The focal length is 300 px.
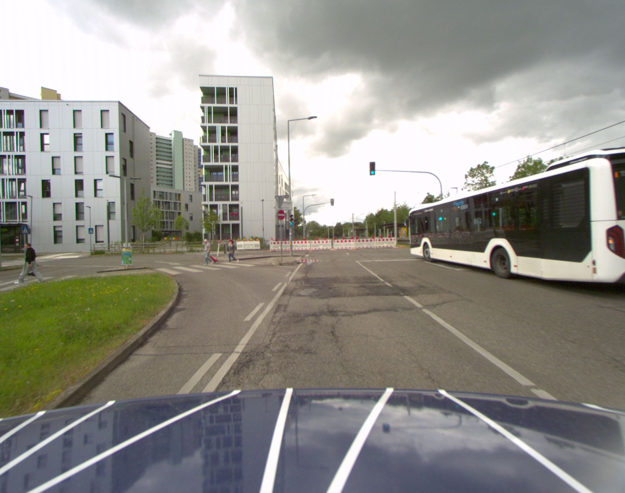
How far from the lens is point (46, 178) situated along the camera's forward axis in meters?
32.5

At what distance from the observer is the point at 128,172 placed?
1406 inches

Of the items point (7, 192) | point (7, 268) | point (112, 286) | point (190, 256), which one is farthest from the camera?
point (7, 192)

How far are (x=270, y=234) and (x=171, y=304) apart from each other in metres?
35.9

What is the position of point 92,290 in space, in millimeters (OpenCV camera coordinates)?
(-6876, 1347, 8409)

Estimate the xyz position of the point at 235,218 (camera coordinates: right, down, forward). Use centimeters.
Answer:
(-1220, -403, 4191)

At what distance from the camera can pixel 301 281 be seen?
1090 centimetres

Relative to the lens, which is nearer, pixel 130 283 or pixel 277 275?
pixel 130 283

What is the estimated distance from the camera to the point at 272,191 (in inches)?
1678

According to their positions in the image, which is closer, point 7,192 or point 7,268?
point 7,268

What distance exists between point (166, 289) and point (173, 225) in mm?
74009

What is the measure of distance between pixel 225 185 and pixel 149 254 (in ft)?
55.7

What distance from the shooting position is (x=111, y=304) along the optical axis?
20.8ft

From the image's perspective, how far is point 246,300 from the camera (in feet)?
25.7

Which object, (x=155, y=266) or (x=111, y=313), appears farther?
(x=155, y=266)

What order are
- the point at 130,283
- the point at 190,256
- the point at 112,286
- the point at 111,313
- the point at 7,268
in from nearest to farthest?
the point at 111,313
the point at 112,286
the point at 130,283
the point at 7,268
the point at 190,256

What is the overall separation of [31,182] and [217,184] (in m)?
22.0

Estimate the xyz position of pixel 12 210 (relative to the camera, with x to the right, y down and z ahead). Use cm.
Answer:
(-3841, -451, 3359)

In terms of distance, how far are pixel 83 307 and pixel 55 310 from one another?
57 cm

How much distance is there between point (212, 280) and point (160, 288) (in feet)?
10.5

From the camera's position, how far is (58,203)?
33055mm

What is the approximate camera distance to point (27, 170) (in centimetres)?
3215

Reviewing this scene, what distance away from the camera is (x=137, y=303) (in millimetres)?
6244
